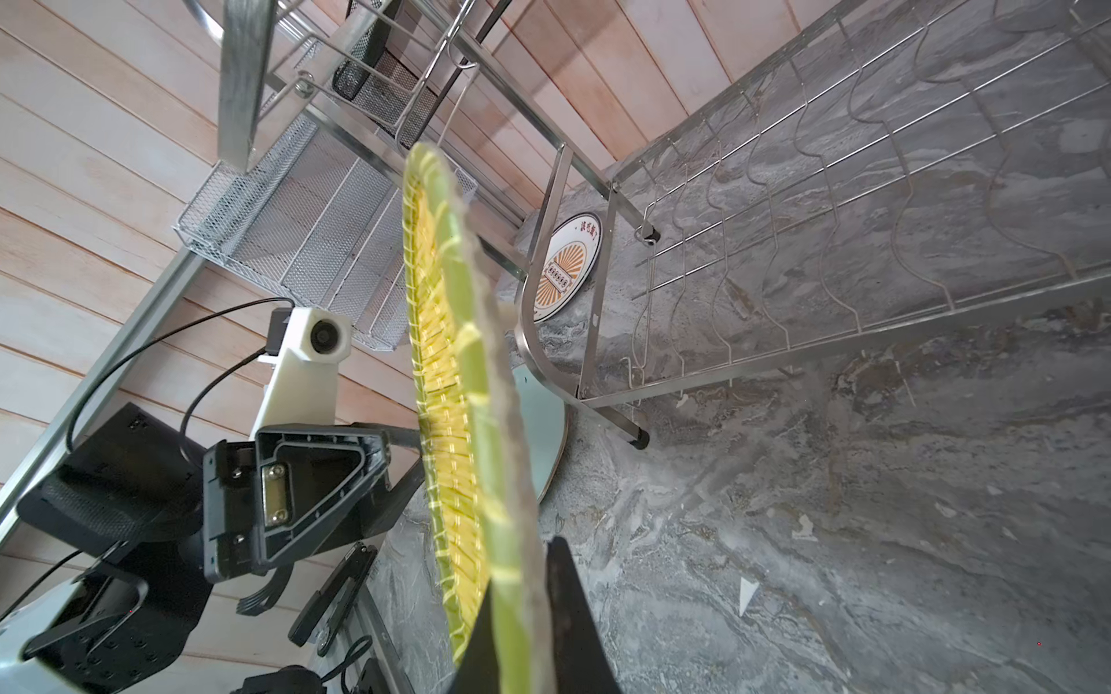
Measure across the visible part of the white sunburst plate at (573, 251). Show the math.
Actual span: about 15.8 cm
Edges: (556, 312), (583, 213)
Apparent span = sqrt((583 - 556)^2 + (312 - 213)^2) = 103 px
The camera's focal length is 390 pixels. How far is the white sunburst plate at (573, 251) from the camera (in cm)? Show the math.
Distance from the camera = focal length * actual span / apparent span = 390 * 15.8 / 103 = 59.8 cm
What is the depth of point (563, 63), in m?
0.557
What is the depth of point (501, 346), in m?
0.070
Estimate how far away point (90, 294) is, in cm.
52.7
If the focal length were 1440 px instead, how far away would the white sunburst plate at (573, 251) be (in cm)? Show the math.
Distance from the camera = focal length * actual span / apparent span = 1440 * 15.8 / 103 = 220.9 cm
